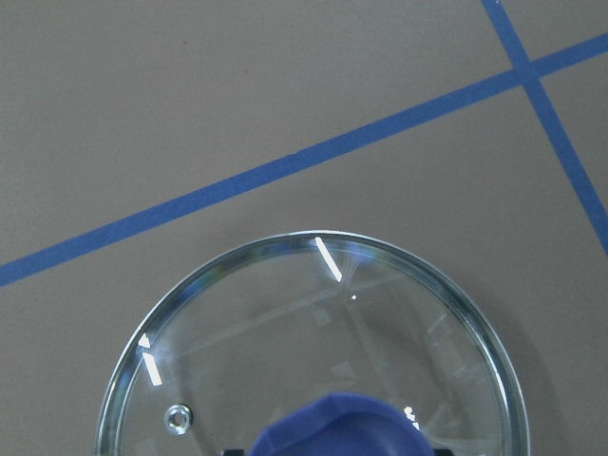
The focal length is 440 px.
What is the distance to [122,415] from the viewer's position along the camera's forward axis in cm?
20.3

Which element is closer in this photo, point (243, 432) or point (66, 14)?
point (243, 432)

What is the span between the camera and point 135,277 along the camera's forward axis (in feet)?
0.720

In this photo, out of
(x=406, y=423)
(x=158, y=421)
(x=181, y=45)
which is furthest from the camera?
(x=181, y=45)

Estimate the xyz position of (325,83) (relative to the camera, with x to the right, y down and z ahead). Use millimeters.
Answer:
(11, -78, 234)

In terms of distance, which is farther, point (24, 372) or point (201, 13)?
point (201, 13)

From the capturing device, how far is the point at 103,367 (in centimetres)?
21.4

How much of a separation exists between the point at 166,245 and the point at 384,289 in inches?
4.36

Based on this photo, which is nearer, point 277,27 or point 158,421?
point 158,421

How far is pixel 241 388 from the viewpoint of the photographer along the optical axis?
8.38 inches

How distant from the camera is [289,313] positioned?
8.53 inches

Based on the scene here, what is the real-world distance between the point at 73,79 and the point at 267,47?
10.4 cm

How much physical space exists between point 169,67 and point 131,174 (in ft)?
0.198

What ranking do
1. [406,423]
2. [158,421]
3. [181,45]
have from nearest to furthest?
[406,423] < [158,421] < [181,45]

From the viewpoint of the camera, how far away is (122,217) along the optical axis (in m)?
0.223

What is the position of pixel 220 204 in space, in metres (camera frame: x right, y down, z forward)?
(-0.042, -0.013, 0.225)

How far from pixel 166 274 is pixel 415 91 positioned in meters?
0.160

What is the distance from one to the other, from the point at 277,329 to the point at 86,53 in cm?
17.6

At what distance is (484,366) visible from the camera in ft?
0.691

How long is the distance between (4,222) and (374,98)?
0.200 m

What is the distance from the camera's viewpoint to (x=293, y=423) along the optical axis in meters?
0.164

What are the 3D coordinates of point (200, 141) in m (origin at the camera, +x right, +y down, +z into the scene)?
(-0.053, -0.046, 0.229)

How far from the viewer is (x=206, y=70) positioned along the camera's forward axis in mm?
234
